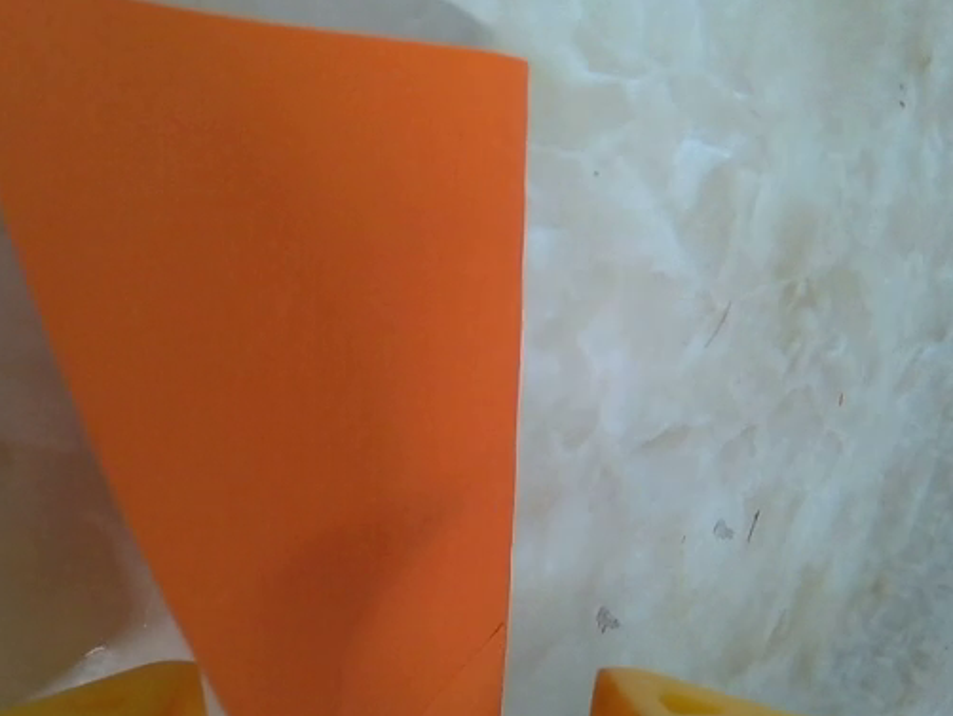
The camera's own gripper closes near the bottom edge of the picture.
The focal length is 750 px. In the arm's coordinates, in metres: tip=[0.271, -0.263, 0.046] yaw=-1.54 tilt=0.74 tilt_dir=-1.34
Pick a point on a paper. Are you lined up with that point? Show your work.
Paper: pixel (295, 386)
Going straight down, the gripper lands at: (282, 611)
Offset right in the picture ≈ 0.004 m
Offset up in the picture ≈ 0.035 m
Picture right, in the arm's axes = (cos(yaw), sin(yaw)) = (cos(-1.54), sin(-1.54)) = (0.031, -1.000)
Picture up, in the arm's axes = (-sin(yaw), cos(yaw)) = (1.000, 0.031)
Move = offset right · picture right + offset up · picture up = 0.004 · (0.031, -1.000) + 0.035 · (1.000, 0.031) = (0.035, -0.003) m
Goal = tip + move = (0.271, -0.263) + (0.035, -0.003) = (0.306, -0.266) m
Length of the move = √(0.035² + (-0.003)²) = 0.035 m
Lined up (within 0.02 m)? 0.035 ≥ 0.02, so no
